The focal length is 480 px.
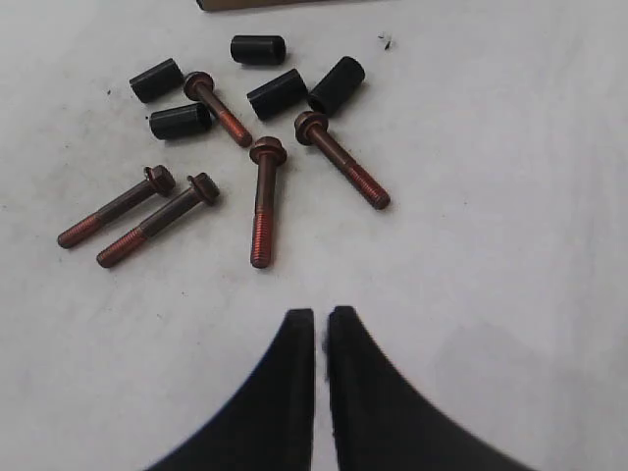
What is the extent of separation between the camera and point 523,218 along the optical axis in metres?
0.204

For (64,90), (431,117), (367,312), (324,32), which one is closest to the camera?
(367,312)

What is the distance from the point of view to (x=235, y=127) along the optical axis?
0.285m

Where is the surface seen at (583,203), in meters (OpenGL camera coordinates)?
(0.109, 0.006, -0.200)

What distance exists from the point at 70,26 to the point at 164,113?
23.3cm

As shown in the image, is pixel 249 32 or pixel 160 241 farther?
pixel 249 32

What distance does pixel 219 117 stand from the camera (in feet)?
0.965

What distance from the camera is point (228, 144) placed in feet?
0.953

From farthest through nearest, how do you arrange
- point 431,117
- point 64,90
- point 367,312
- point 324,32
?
1. point 64,90
2. point 324,32
3. point 431,117
4. point 367,312

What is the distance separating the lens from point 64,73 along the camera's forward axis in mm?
405

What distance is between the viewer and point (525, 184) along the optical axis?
0.700 feet

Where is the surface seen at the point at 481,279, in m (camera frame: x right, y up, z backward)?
(0.066, -0.025, -0.195)

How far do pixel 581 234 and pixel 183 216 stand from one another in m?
0.194

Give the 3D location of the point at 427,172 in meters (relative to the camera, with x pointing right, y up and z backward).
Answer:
(0.053, 0.022, -0.233)

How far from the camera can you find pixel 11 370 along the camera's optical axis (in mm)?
242

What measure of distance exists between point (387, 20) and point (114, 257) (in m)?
0.219

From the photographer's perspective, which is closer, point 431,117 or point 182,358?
point 182,358

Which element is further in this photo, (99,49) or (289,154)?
(99,49)

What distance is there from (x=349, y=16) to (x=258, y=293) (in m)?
0.206

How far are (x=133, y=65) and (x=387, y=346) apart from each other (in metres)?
0.305

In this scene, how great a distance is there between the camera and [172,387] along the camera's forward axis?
0.689ft

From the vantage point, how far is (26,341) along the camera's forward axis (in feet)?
0.819

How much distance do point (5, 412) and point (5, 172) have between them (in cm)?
18.8
